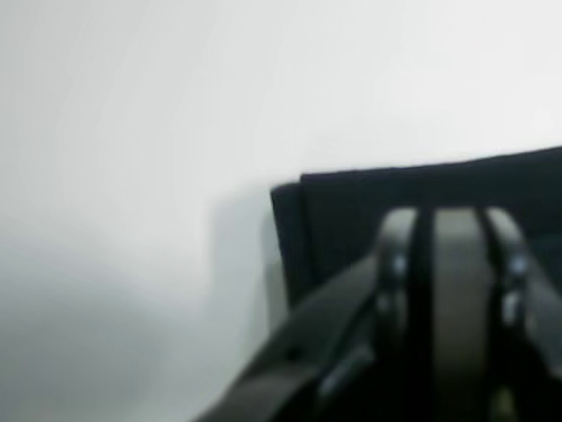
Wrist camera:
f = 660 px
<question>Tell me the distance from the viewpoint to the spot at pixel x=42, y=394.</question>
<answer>It's 21.6 cm away.</answer>
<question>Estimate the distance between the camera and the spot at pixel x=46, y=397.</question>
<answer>Looks like 21.6 cm.</answer>
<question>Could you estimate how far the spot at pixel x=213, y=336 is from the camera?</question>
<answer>Depth: 20.7 cm.</answer>
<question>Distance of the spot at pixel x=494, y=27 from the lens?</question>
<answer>Its depth is about 20.4 cm.</answer>
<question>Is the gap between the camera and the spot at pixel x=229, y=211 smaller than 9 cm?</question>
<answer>no</answer>
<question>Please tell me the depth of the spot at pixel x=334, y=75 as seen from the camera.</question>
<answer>It's 21.3 cm away.</answer>
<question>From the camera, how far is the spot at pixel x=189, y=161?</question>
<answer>21.9 cm from the camera.</answer>
